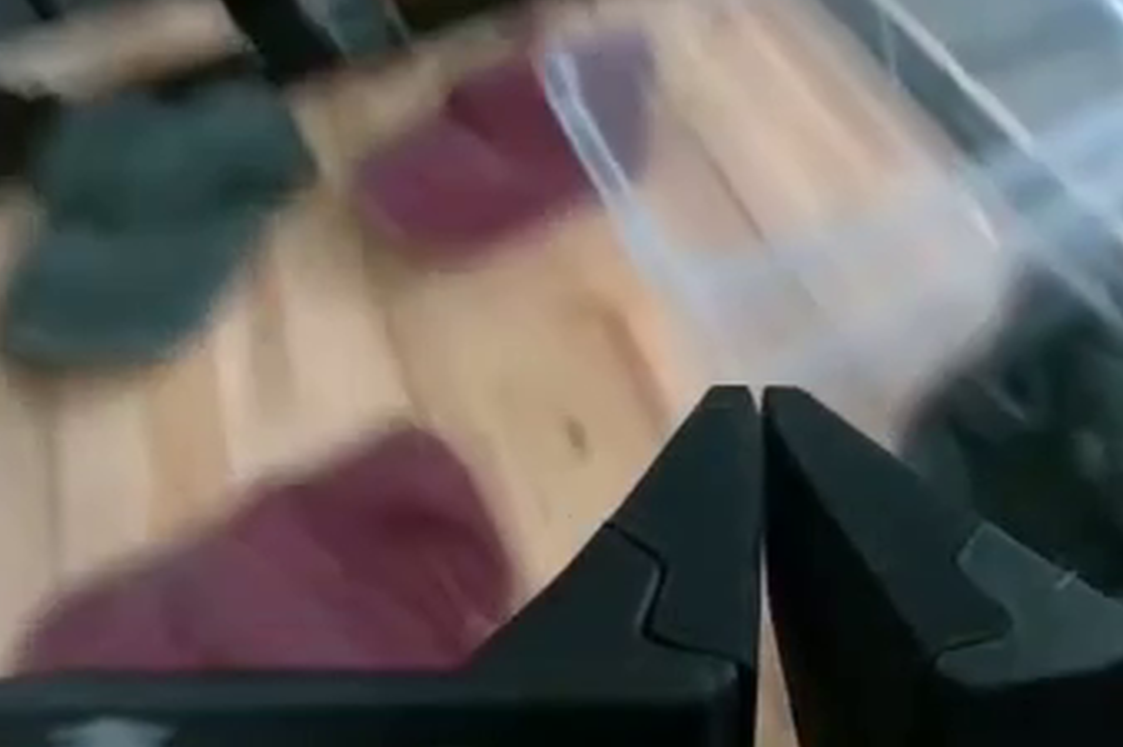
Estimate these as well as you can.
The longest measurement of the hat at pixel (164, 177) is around 0.205 meters.
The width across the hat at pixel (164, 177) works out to 0.138 meters.
